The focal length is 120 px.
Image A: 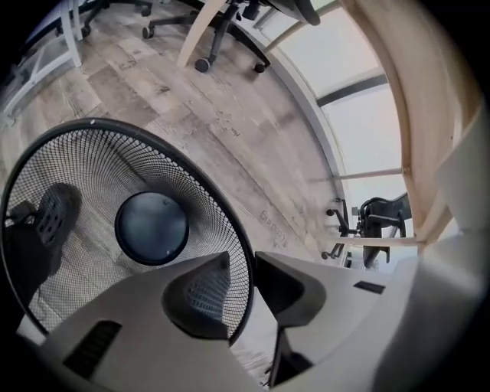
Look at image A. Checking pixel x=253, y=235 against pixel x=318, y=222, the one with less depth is pixel x=253, y=235.
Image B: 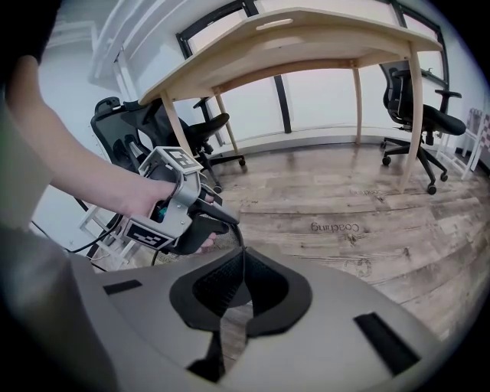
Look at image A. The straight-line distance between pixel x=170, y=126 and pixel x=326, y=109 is 1.300 meters.
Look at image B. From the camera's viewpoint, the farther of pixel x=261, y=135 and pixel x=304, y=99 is pixel x=261, y=135.
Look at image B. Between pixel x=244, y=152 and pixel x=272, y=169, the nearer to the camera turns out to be pixel x=272, y=169.
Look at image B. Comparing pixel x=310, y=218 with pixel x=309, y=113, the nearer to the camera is pixel x=310, y=218.
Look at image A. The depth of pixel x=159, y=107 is 0.246 meters.
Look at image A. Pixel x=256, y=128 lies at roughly 0.443 meters from the camera.
